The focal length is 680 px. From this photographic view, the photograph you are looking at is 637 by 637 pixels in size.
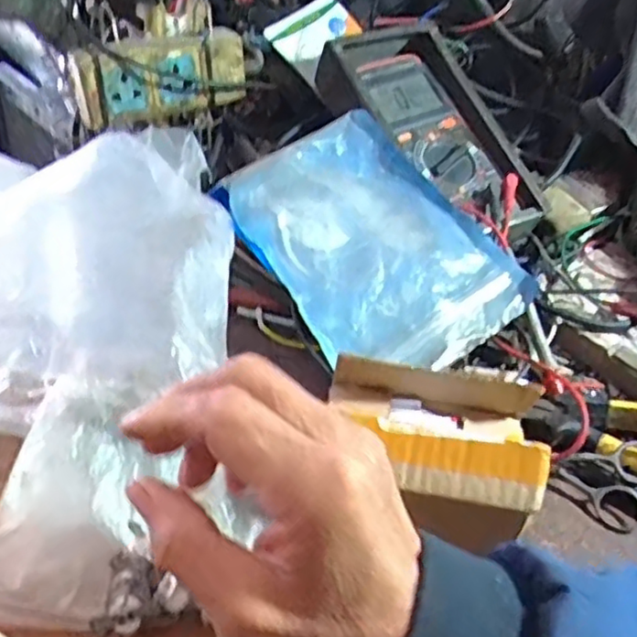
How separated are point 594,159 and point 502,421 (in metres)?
0.452

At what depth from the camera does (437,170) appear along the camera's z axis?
1.832ft

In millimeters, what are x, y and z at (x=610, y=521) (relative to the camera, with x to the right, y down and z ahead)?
(168, 117, 392)

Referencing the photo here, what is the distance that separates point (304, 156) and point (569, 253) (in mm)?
260

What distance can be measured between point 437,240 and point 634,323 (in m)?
0.156

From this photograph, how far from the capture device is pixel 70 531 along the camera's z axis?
1.081ft

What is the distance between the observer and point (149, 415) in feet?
0.776

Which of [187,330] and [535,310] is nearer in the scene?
[187,330]

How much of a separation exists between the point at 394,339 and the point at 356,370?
9.2 cm

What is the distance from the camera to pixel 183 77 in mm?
551

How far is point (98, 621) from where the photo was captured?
0.300 m

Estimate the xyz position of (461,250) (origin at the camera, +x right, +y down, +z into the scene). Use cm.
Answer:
(10.3, -4.9, 48.9)

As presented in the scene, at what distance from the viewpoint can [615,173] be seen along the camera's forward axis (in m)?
0.660

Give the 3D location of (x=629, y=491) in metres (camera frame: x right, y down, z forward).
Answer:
(0.180, 0.100, 0.394)

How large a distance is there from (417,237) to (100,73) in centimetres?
26.9

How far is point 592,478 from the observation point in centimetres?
40.1

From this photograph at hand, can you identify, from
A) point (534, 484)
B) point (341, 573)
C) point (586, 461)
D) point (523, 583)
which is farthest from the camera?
point (586, 461)

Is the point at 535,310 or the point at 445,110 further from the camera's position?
the point at 445,110

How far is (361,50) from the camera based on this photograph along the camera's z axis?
586 millimetres

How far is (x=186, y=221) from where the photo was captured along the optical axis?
416 mm

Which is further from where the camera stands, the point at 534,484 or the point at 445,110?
the point at 445,110

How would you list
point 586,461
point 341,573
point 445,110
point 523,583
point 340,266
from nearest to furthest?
point 341,573
point 523,583
point 586,461
point 340,266
point 445,110

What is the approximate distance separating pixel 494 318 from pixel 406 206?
107mm
